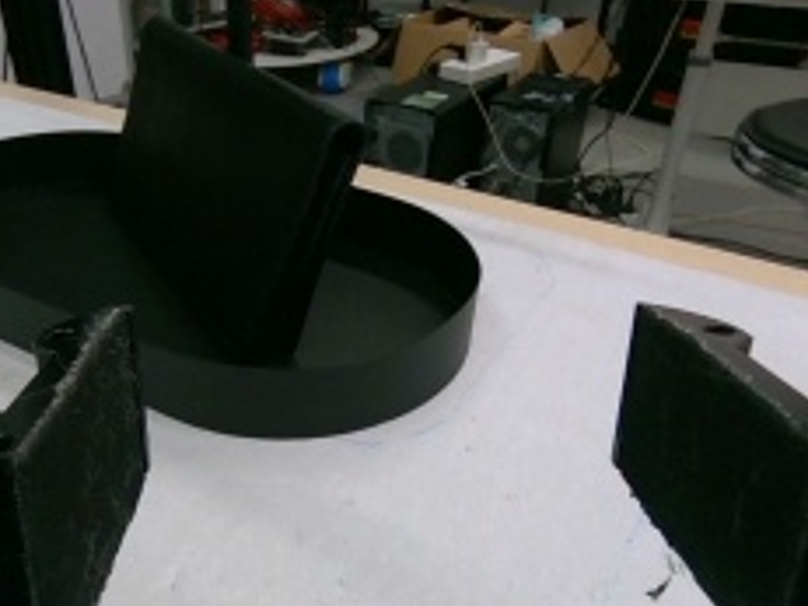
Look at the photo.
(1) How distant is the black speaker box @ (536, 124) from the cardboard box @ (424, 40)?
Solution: 0.956 metres
